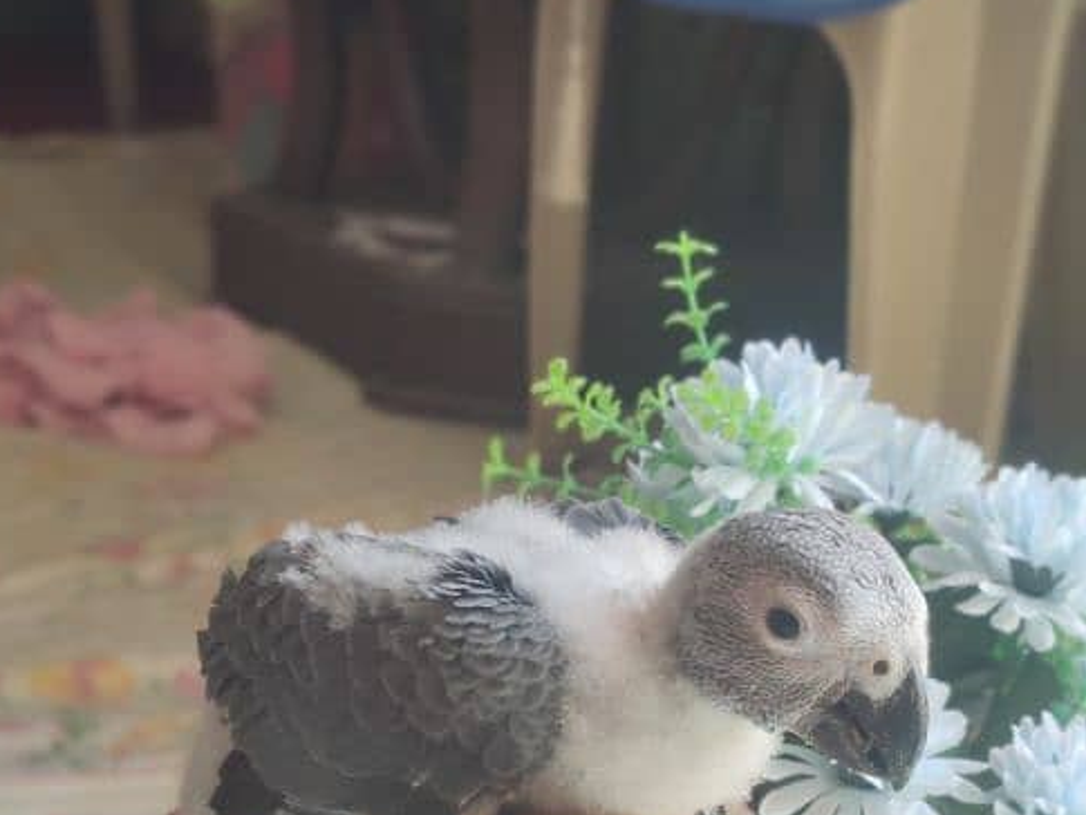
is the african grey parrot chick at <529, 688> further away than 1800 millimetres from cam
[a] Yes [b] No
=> [b]
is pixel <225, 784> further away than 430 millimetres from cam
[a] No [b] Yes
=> [b]
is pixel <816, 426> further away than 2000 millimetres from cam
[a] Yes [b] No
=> [b]
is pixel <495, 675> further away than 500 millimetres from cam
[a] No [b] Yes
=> [b]
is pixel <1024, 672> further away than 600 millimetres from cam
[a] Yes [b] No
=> [a]
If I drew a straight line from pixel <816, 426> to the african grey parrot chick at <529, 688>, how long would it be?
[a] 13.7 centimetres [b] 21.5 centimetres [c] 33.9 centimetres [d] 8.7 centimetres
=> [a]
